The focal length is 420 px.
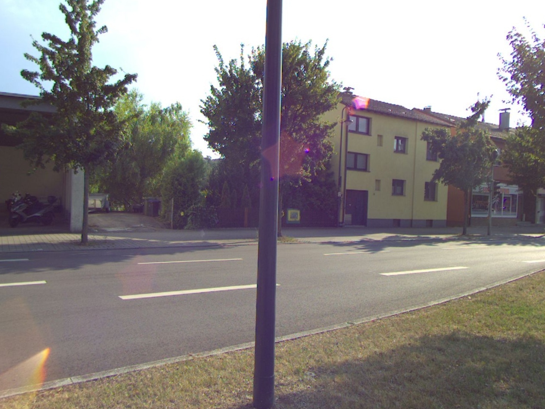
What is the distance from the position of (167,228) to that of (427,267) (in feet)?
38.6

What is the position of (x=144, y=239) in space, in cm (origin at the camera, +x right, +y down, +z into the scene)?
(-462, 120, 1490)

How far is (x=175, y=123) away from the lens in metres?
27.5

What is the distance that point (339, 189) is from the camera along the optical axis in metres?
25.9

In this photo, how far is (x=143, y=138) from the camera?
26.5m

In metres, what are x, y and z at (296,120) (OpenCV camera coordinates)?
(0.97, -3.42, 18.17)

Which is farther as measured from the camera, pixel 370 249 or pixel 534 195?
pixel 534 195

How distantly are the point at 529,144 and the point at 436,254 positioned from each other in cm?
630

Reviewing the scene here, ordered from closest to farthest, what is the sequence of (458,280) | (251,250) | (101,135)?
(458,280)
(251,250)
(101,135)

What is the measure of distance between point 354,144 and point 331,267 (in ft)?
57.6

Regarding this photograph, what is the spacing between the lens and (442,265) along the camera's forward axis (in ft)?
36.0

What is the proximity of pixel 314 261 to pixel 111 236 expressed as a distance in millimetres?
8088

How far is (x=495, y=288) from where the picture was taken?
740 cm

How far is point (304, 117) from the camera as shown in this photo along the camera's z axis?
57.6ft

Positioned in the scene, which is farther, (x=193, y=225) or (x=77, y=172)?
(x=193, y=225)

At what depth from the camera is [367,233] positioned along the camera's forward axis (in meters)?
21.7

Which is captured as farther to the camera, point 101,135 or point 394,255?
point 101,135

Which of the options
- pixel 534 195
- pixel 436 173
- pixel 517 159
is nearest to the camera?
pixel 436 173

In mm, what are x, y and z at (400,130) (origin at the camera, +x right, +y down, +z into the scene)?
(8457, -4740, 29049)

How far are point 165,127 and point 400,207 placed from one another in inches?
656

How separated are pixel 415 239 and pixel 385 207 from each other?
9.48 meters

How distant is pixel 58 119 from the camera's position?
42.7ft

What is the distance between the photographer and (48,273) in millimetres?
7937
